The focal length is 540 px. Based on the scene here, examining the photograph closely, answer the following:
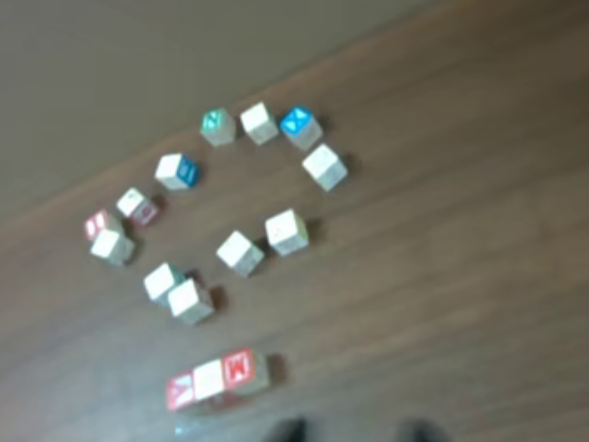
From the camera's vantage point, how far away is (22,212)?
31.73 inches

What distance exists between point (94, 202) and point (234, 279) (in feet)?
0.898

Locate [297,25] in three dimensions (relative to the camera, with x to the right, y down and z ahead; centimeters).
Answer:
(0.6, -22.6, 64.1)

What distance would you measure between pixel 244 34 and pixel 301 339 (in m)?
0.357

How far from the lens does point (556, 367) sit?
15.42 inches

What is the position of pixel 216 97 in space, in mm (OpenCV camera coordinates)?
(-96, -155, 704)

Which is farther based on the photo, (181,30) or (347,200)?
(181,30)

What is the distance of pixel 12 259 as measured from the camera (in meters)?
0.764

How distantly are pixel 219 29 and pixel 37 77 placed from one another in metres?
0.211

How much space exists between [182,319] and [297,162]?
20.8cm

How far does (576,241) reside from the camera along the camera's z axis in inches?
16.96

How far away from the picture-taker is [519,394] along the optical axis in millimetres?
395

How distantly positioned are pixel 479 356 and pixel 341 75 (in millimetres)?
376

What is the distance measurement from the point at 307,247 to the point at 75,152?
1.212 feet

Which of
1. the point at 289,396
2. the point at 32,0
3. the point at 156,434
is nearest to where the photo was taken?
the point at 289,396

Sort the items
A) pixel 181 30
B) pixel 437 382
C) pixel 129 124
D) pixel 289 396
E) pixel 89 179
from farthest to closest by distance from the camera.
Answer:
pixel 89 179 → pixel 129 124 → pixel 181 30 → pixel 289 396 → pixel 437 382

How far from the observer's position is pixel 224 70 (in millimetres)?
675

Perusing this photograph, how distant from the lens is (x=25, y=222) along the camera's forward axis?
0.790 metres

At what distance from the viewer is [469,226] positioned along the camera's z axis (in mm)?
482

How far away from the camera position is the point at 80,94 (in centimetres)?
67.4

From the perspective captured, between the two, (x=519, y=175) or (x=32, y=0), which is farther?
(x=32, y=0)

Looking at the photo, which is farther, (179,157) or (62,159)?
(62,159)

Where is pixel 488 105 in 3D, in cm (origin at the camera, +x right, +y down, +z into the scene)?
(19.8, -11.7, 53.7)
